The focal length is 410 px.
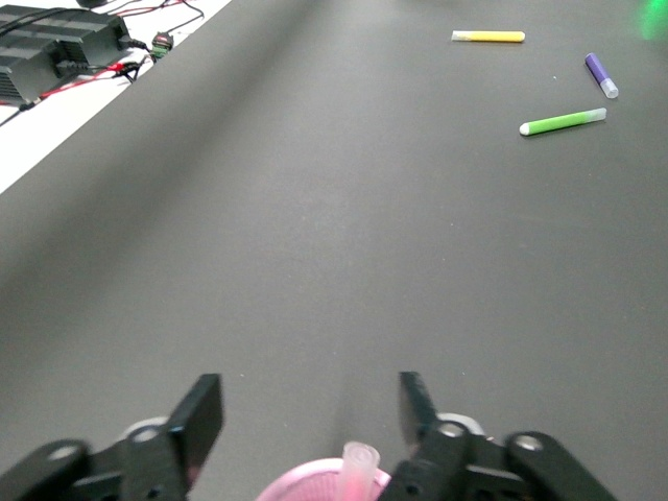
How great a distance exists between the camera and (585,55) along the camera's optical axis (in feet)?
2.30

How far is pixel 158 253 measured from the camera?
403mm

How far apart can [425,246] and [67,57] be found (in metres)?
0.70

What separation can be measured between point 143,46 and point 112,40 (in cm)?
5.1

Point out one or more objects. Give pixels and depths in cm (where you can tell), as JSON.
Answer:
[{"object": "pink marker", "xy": [358, 473], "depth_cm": 19.5}, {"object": "pink cup", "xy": [304, 488]}]

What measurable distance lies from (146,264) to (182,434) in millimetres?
313

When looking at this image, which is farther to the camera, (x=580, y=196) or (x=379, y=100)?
(x=379, y=100)

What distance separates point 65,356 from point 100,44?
0.62 m

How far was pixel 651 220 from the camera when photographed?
424 mm

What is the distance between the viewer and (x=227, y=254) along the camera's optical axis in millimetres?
401

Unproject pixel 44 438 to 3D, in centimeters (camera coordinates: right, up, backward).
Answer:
(-20.8, -13.0, -28.5)

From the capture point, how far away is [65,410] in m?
0.30

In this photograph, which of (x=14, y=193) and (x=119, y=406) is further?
(x=14, y=193)

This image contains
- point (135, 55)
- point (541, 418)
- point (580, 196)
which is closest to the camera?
point (541, 418)

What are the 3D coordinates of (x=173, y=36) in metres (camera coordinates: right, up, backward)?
(-0.326, 0.437, -0.799)

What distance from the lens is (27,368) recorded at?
321 mm

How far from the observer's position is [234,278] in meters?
0.38

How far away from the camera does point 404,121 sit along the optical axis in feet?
1.85
